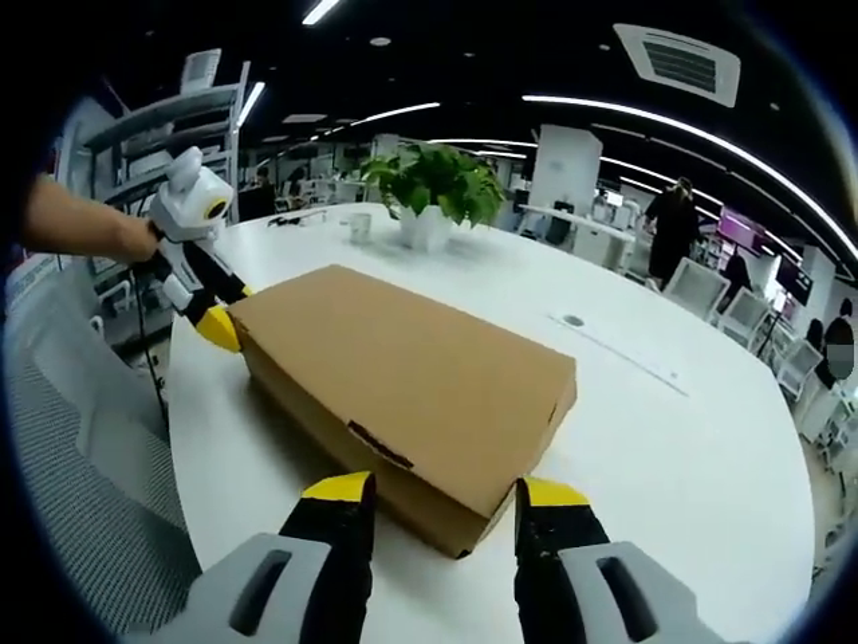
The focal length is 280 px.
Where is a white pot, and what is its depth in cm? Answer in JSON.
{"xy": [426, 231], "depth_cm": 69.5}
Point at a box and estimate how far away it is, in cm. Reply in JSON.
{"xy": [416, 392], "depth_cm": 14.8}
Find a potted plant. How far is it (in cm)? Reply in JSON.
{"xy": [443, 187], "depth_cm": 59.8}
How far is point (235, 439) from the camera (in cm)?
20.4
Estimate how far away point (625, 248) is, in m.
2.729
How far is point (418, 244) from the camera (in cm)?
72.3
